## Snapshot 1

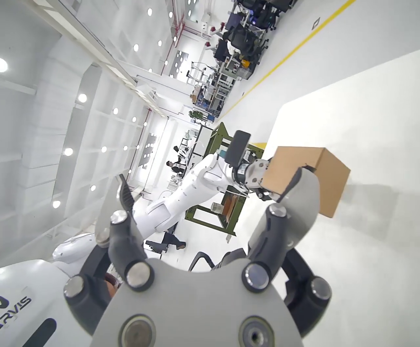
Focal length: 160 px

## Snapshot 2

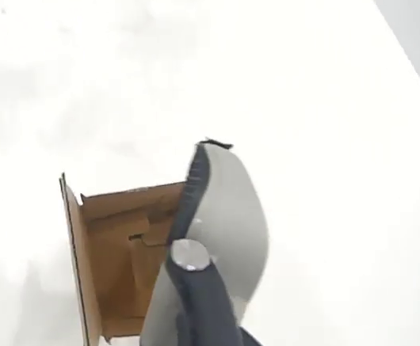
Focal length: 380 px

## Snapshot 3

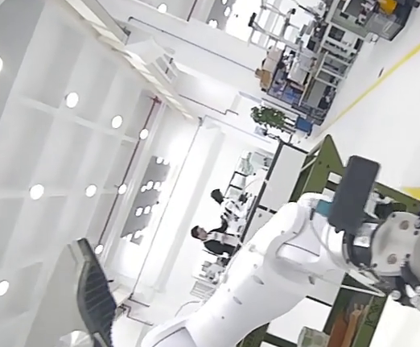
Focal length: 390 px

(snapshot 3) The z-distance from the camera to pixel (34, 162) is 515.0 centimetres.
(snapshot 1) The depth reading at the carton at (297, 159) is 23.4 centimetres.
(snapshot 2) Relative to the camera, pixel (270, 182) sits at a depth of 35.4 centimetres.
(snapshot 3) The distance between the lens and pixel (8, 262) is 520.8 centimetres.
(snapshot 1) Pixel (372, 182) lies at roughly 25.0 centimetres from the camera.
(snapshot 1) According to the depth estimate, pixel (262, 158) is 66.5 centimetres from the camera.
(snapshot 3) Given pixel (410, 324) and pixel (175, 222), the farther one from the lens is pixel (175, 222).
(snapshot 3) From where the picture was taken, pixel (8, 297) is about 534.0 centimetres away.
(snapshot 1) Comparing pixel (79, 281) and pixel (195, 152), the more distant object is pixel (195, 152).
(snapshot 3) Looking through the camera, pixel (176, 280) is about 578.6 centimetres away.
